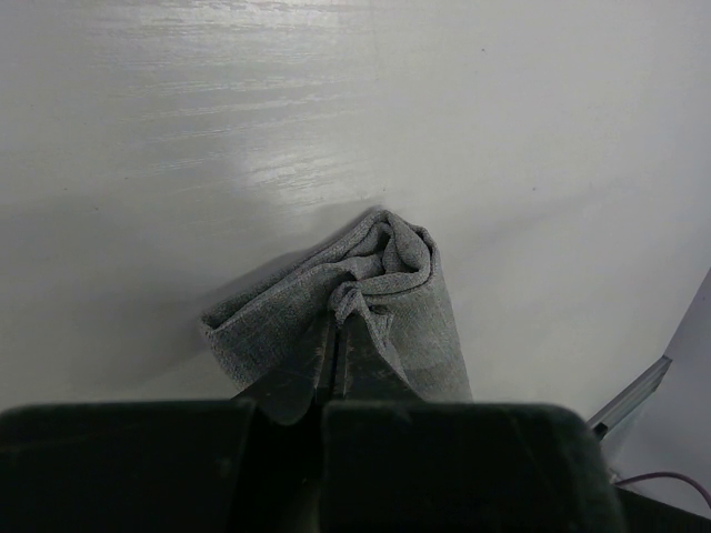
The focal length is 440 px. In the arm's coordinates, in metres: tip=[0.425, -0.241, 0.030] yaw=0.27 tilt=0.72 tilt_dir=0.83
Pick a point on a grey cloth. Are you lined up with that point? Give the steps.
Grey cloth: at (379, 274)
Where the gripper would land, going straight down: (317, 300)
Error right in the image ≈ 0.017 m
Error up in the image ≈ 0.011 m
Image right, in the arm's axes = (cos(yaw), sin(yaw)) = (cos(0.27), sin(0.27)) = (0.964, 0.267)
Image up, in the arm's axes = (-sin(yaw), cos(yaw)) = (-0.267, 0.964)
Move = error right × image right + error up × image up = 0.017 × (0.964, 0.267) + 0.011 × (-0.267, 0.964) = (0.013, 0.015) m
New position = tip + move = (0.425, -0.241) + (0.013, 0.015) = (0.438, -0.226) m
Distance to move = √(0.013² + 0.015²) = 0.01985 m
Lined up (within 0.02 m)? 0.01985 < 0.02, so yes
